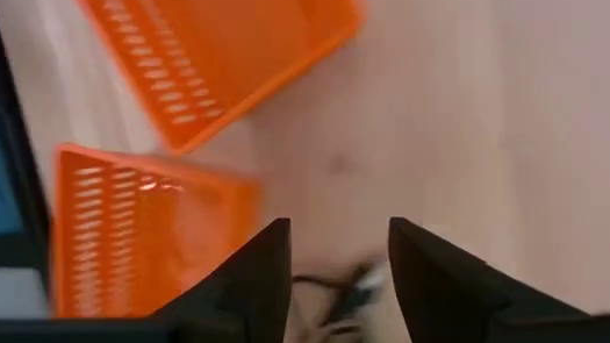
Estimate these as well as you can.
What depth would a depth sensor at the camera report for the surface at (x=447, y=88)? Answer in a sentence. Relative to the camera, the surface at (x=447, y=88) sits at a depth of 0.191 m.
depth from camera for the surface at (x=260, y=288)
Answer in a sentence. The scene depth at the surface at (x=260, y=288) is 0.064 m.
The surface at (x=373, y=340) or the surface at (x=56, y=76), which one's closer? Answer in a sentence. Weighing the surface at (x=56, y=76) against the surface at (x=373, y=340) for camera distance, the nearer is the surface at (x=373, y=340).
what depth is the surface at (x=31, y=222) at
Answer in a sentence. Relative to the camera, the surface at (x=31, y=222) sits at a depth of 0.299 m.
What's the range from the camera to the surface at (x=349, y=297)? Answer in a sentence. In camera coordinates, the surface at (x=349, y=297) has a depth of 0.224 m.
